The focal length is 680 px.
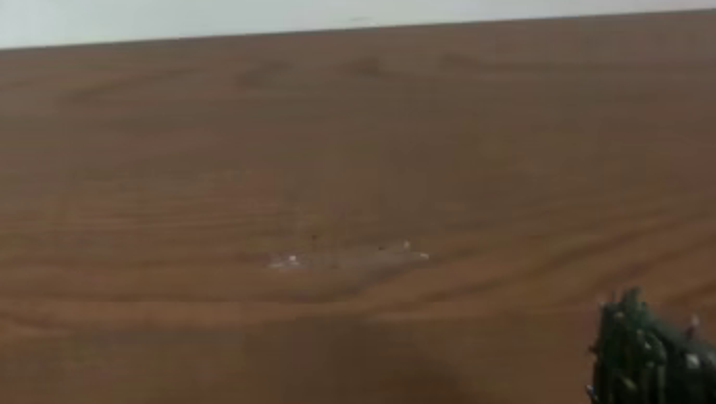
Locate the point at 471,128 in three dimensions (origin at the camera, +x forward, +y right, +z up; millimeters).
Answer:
(472, 74, 51)

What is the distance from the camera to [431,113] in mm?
486

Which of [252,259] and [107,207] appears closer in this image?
[252,259]

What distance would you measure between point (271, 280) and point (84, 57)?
0.325 meters

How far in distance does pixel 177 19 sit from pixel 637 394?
0.552 m

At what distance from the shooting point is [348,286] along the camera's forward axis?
1.138 feet

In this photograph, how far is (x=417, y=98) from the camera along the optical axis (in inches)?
19.79

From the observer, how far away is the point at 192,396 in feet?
0.947

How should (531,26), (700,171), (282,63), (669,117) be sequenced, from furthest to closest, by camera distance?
(531,26)
(282,63)
(669,117)
(700,171)

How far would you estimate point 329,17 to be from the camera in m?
0.596

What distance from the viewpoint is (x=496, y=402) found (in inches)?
11.74

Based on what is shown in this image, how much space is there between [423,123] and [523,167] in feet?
0.245

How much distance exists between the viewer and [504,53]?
56.8 cm

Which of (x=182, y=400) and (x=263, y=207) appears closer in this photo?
(x=182, y=400)

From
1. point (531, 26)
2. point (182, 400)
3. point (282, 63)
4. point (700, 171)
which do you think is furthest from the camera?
point (531, 26)

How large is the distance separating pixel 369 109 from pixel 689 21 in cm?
32.3

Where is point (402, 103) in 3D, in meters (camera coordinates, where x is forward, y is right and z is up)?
(0.499, 0.031, 0.072)

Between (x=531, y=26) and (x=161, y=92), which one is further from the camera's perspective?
(x=531, y=26)

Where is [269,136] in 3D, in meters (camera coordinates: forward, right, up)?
(0.457, -0.061, 0.045)

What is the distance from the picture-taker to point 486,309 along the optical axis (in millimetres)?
340

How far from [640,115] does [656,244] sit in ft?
0.464

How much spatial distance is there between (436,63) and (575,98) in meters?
0.107

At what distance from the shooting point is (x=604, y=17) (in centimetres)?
63.1
